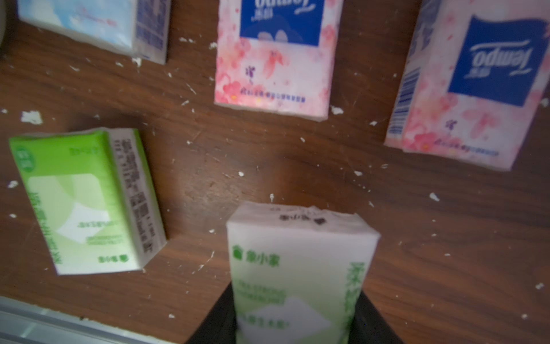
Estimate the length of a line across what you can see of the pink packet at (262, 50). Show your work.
Actual span ≈ 5.3 cm
Opposite edges: (218, 45), (333, 60)
Span in pixels = √((333 - 218)² + (60 - 45)²) = 116 px
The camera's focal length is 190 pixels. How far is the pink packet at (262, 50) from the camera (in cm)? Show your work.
Depth = focal length × actual span / span in pixels = 190 × 5.3 / 116 = 8.7 cm
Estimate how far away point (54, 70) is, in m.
0.121
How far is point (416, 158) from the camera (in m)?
0.121
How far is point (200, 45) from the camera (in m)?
0.113
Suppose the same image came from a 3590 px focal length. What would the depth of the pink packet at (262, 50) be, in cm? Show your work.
Depth = focal length × actual span / span in pixels = 3590 × 5.3 / 116 = 164.0 cm
